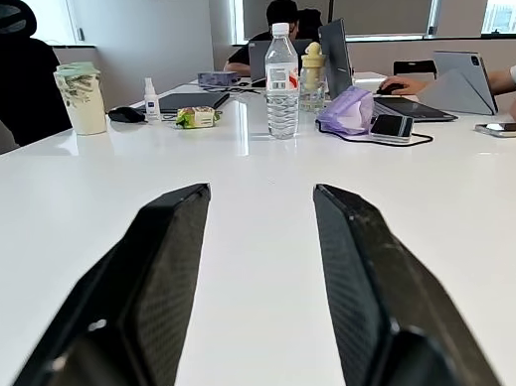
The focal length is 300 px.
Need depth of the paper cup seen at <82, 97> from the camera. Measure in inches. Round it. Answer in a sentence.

The camera is separated from the paper cup seen at <82, 97> by 25 inches.

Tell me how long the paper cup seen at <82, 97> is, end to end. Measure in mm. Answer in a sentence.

At its longest, the paper cup seen at <82, 97> measures roughly 155 millimeters.

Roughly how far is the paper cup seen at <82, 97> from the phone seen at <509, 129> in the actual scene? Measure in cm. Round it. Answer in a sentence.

The phone seen at <509, 129> lies at a distance from the paper cup seen at <82, 97> of about 87 centimeters.

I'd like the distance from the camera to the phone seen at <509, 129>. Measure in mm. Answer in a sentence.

From the viewpoint of this photo, the phone seen at <509, 129> is 606 millimeters away.

